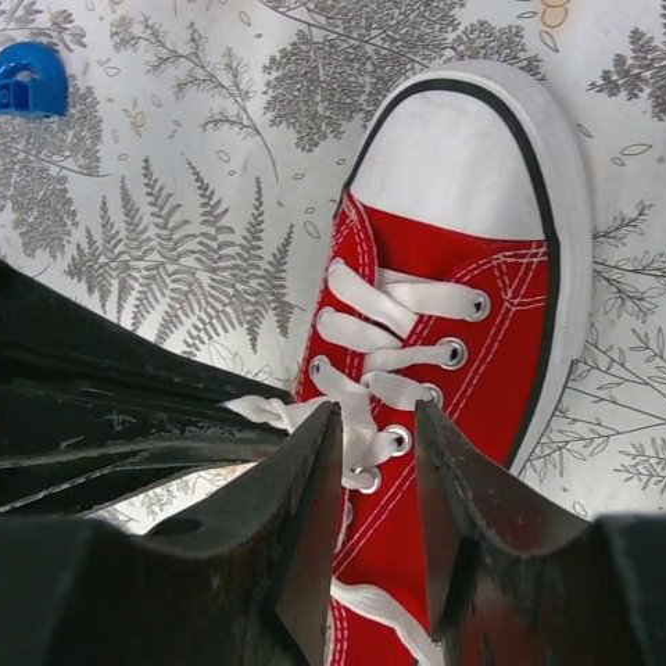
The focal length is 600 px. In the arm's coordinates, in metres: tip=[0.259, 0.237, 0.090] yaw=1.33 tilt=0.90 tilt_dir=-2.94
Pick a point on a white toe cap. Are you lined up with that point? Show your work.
White toe cap: pixel (471, 150)
Spot straight below the gripper: (440, 389)
Gap right in the picture ~ 0.009 m
Gap up in the picture ~ 0.071 m
Picture right, in the arm's axes = (cos(yaw), sin(yaw)) = (cos(1.33), sin(1.33)) = (0.238, 0.971)
Picture up, in the arm's axes = (-sin(yaw), cos(yaw)) = (-0.971, 0.238)
Move = gap right * picture right + gap up * picture up = 0.009 * (0.238, 0.971) + 0.071 * (-0.971, 0.238) = (-0.067, 0.026) m
Target = tip + move = (0.259, 0.237) + (-0.067, 0.026) = (0.192, 0.263) m
Distance to move = sqrt((-0.067)**2 + 0.026**2) = 0.072 m
Lined up (within 0.02 m)? 0.072 >= 0.02, so no
